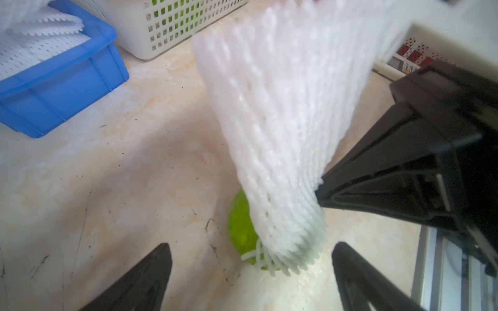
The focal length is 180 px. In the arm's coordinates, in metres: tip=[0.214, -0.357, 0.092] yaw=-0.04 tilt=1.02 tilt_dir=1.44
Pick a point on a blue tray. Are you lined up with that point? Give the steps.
Blue tray: at (50, 91)
Spot straight below the gripper: (239, 258)
Gap right in the image ≈ -0.190 m
Gap up in the image ≈ 0.128 m
Image right, in the arm's axes = (cos(yaw), sin(yaw)) = (cos(-0.04), sin(-0.04)) = (0.999, -0.040)
Image up, in the arm's axes = (-sin(yaw), cos(yaw)) = (0.040, 0.999)
Move = gap right × image right + gap up × image up = -0.190 × (0.999, -0.040) + 0.128 × (0.040, 0.999) = (-0.185, 0.135) m
New position = tip + move = (0.214, -0.357) + (-0.185, 0.135) = (0.029, -0.222) m
Distance to move = √((-0.185)² + 0.135²) = 0.229 m
Lined up (within 0.02 m)? 0.229 ≥ 0.02, so no
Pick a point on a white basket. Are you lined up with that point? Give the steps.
White basket: at (151, 24)
Spot straight below the gripper: (239, 258)
Gap right in the image ≈ -0.120 m
Gap up in the image ≈ 0.227 m
Image right, in the arm's axes = (cos(yaw), sin(yaw)) = (cos(-0.04), sin(-0.04)) = (0.999, -0.040)
Image up, in the arm's axes = (-sin(yaw), cos(yaw)) = (0.040, 0.999)
Move = gap right × image right + gap up × image up = -0.120 × (0.999, -0.040) + 0.227 × (0.040, 0.999) = (-0.111, 0.232) m
New position = tip + move = (0.214, -0.357) + (-0.111, 0.232) = (0.103, -0.125) m
Distance to move = √((-0.111)² + 0.232²) = 0.257 m
Lined up (within 0.02 m)? 0.257 ≥ 0.02, so no
